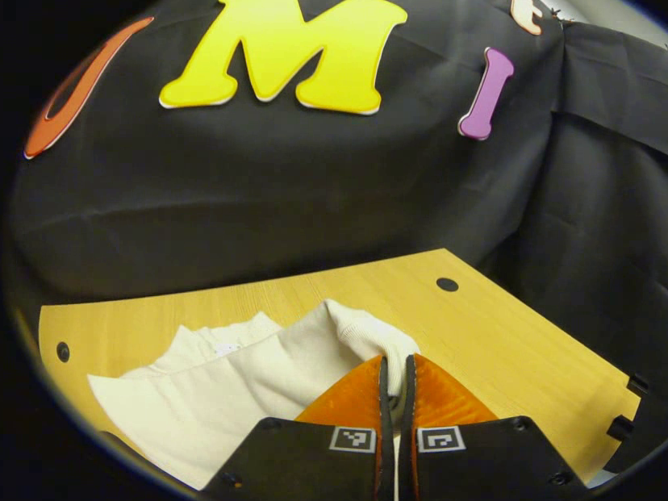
The depth of the sleeve cuff at (363,331) is 6 inches.
The sleeve cuff at (363,331) lies at a distance from the spot at (447,328) of about 13 inches.
The nearer to the camera, of the spot at (359,177) and the spot at (513,257), is the spot at (359,177).
